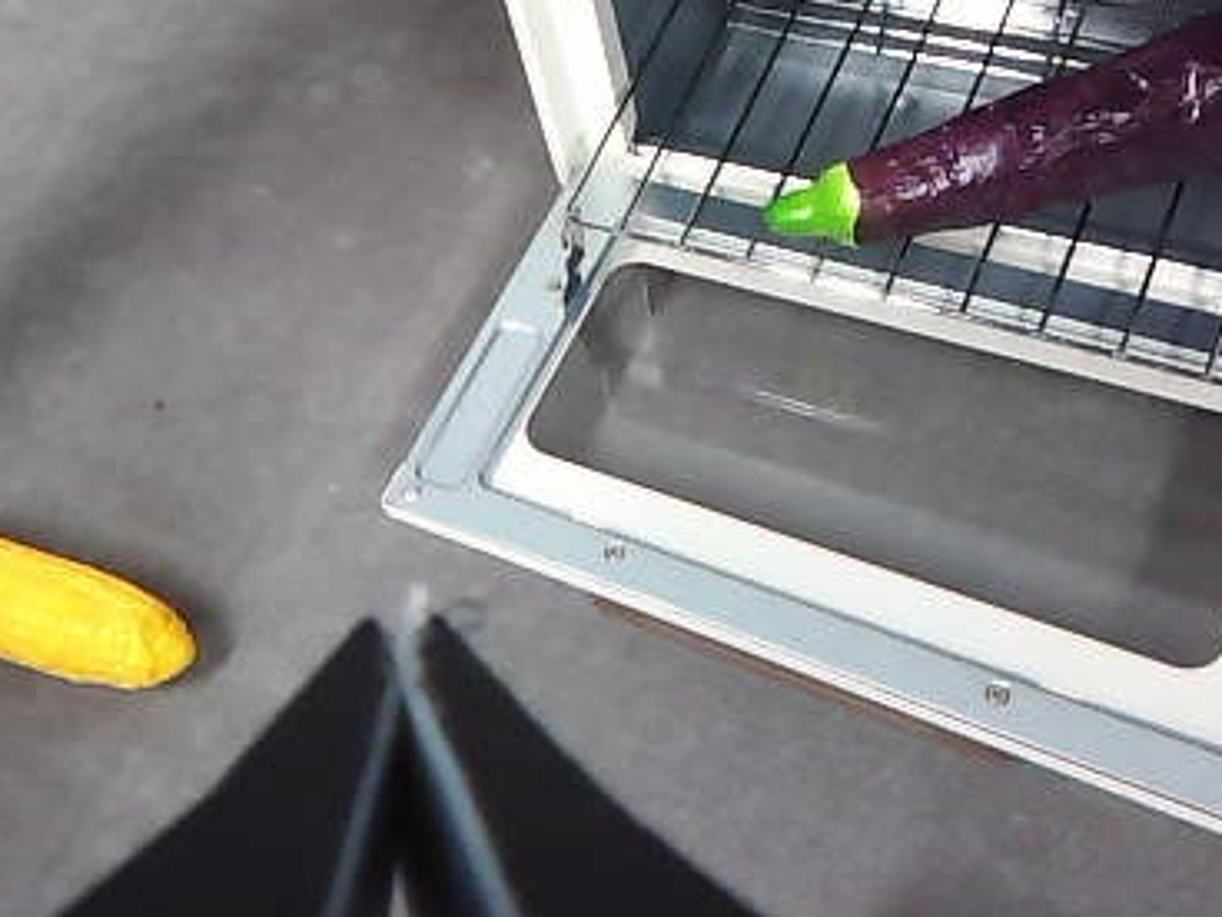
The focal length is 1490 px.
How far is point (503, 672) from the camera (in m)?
0.523
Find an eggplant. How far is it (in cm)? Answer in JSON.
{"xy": [1197, 101], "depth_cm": 43.2}
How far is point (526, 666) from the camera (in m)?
0.521
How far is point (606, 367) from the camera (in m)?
0.577
